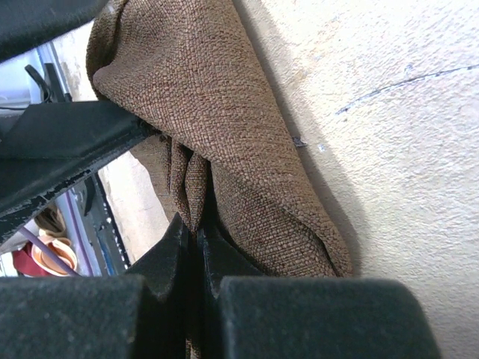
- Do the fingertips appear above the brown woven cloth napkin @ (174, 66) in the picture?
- No
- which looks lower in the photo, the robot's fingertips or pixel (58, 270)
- Pixel (58, 270)
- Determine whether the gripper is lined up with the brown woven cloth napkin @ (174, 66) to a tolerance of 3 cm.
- No
